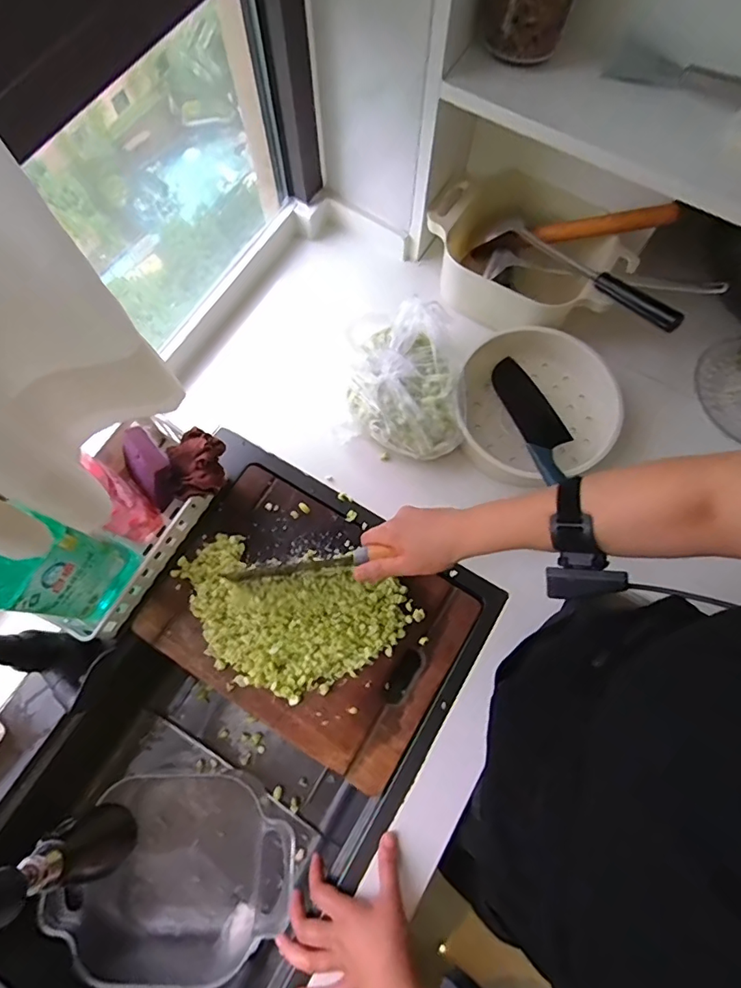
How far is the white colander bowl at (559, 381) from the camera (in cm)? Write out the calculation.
Opposite edges: (458, 407), (624, 407)
Actual span: about 22.9 cm
Span in pixels = 624 - 458 = 166 px
Focal length: about 500 px
Distance = focal length * actual span / span in pixels = 500 * 22.9 / 166 = 69.0 cm
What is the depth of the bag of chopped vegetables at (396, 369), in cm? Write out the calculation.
Opposite edges: (412, 298), (412, 459)
Actual span: about 21.7 cm
Span in pixels = 459 - 298 = 161 px
Distance = focal length * actual span / span in pixels = 500 * 21.7 / 161 = 67.4 cm
